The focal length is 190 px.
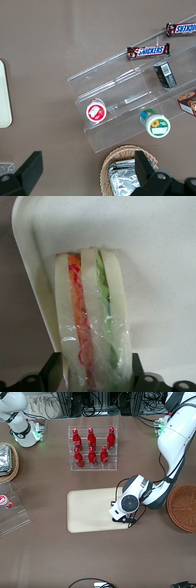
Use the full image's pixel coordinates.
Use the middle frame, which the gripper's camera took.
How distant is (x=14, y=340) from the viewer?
203 millimetres

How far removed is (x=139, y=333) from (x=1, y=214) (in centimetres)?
15.9

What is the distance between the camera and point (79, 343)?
122 millimetres

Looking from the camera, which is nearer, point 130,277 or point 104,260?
point 104,260

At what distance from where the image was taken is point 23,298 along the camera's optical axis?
18.3cm

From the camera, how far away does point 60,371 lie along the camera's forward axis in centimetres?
15.3

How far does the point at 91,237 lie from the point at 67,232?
19 mm

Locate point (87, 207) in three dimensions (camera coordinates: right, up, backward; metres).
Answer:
(-0.008, 0.065, -0.146)

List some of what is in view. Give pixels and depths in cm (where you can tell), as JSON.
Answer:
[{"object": "clear-wrapped sandwich", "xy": [91, 316]}, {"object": "cream tray", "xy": [187, 278], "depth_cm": 16.5}]

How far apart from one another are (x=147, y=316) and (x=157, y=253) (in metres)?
0.060

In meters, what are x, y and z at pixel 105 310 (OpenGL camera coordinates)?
(0.006, -0.011, -0.127)

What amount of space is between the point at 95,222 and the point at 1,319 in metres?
0.131

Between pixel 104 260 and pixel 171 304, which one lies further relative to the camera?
pixel 171 304

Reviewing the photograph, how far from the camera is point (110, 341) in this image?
0.392 ft

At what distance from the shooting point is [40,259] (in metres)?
0.162

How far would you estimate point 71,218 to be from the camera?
149 millimetres

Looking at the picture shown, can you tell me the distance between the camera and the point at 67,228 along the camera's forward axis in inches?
5.98

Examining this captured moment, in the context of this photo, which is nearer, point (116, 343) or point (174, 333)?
point (116, 343)
